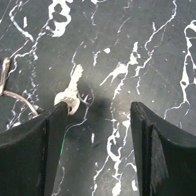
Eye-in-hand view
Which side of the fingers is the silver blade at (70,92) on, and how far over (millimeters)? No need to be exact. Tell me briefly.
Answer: 31 mm left.
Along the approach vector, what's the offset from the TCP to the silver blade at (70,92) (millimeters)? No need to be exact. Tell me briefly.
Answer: About 39 mm.
